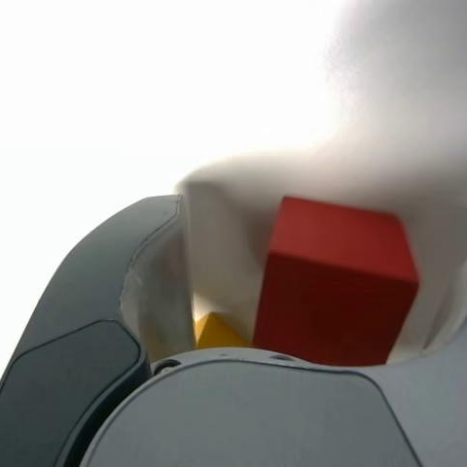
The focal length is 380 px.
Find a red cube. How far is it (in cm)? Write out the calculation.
Pixel: (339, 291)
Endpoints: (265, 273), (414, 299)
Size in the image = sqrt((414 - 265)^2 + (299 - 273)^2) = 151 px
True size ≈ 4.0 cm
Distance from the camera = focal length * true size / size in the image = 380 * 4.0 / 151 = 10.1 cm
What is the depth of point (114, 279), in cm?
8.4
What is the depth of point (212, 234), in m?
0.157
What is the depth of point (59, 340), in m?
0.072
